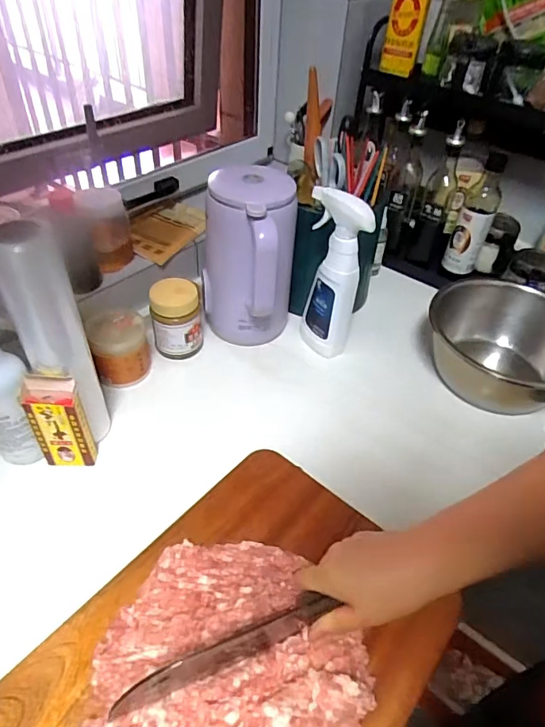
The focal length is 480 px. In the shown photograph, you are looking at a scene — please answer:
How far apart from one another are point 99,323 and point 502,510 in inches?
21.90

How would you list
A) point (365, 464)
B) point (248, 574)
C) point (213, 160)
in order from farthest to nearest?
point (213, 160), point (365, 464), point (248, 574)

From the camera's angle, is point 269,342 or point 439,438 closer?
point 439,438

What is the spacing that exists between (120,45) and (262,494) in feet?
8.514

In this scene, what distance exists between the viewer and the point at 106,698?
1.365 ft

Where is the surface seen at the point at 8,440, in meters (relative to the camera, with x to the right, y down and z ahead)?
(-0.320, 0.093, 0.580)

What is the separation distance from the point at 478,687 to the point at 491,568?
83.9 centimetres

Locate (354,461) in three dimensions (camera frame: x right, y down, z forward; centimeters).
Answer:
(12.3, 14.6, 71.2)

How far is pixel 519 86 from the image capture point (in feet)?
2.772

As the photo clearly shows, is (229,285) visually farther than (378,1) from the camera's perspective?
No

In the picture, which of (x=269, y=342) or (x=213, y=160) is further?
(x=213, y=160)

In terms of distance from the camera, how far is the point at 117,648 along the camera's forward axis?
1.424ft

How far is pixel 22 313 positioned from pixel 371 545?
0.422 meters

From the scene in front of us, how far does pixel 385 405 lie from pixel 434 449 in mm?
97

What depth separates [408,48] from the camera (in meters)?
0.893

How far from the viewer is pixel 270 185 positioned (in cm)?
68.0

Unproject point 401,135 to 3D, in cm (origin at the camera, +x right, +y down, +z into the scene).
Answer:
(26.8, -47.6, 99.6)

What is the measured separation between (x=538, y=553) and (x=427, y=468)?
13.70 inches

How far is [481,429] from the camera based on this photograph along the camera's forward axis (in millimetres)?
716

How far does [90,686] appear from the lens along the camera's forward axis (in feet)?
1.399

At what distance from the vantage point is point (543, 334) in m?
0.798

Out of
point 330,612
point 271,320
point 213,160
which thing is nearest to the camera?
point 330,612

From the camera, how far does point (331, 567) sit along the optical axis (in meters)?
0.404
